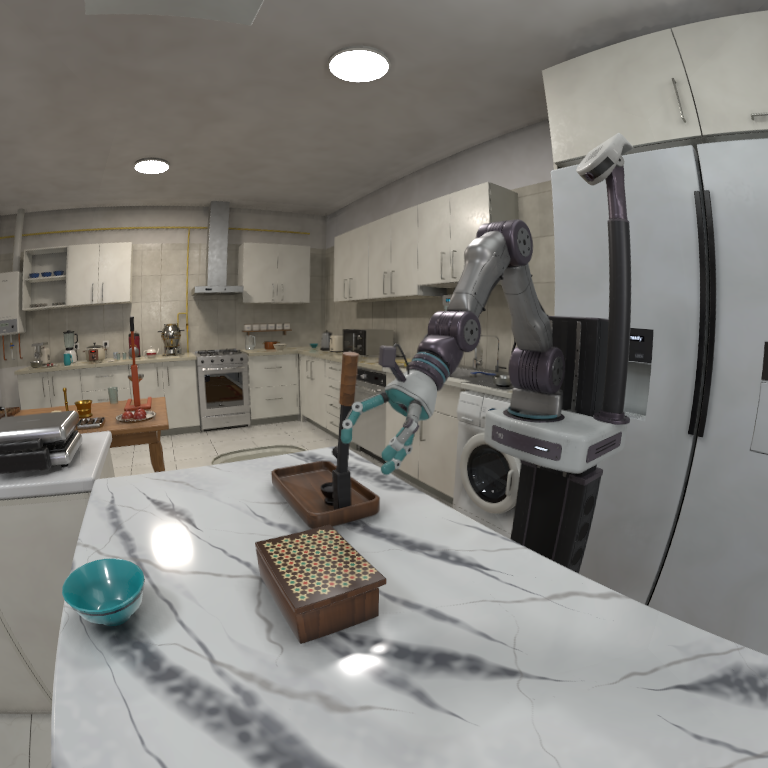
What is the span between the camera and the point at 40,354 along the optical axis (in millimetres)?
3185

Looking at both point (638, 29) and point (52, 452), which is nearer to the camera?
point (52, 452)

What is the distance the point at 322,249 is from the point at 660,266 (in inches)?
189.10

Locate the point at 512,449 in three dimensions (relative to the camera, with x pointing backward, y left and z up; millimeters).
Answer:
(-794, -273, -139)

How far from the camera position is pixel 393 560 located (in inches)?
22.46

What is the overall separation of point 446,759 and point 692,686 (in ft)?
0.936

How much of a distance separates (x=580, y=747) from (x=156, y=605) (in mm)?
528

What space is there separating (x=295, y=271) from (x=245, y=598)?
4803mm

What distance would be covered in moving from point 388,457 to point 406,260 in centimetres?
300.8

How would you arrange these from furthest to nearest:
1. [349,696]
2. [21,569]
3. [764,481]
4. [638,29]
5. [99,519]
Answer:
[638,29] → [764,481] → [21,569] → [99,519] → [349,696]

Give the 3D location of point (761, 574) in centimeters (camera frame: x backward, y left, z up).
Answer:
(-82.0, -137.3, -69.3)

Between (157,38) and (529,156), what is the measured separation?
253.0cm

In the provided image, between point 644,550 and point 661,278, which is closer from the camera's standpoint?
point 661,278

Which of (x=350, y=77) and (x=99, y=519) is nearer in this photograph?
(x=99, y=519)

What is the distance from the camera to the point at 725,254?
3.085 ft

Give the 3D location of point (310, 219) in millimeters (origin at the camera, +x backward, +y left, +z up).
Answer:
(-5143, 1041, 2331)

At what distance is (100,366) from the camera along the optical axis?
11.199ft

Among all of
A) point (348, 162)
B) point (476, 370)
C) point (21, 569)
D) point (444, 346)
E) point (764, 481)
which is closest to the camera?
point (444, 346)

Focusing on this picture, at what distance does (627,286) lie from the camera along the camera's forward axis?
0.714 meters

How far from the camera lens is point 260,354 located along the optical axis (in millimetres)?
4418

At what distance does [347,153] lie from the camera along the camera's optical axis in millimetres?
3075

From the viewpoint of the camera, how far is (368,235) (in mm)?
3728

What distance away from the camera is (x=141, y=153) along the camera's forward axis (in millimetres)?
2506
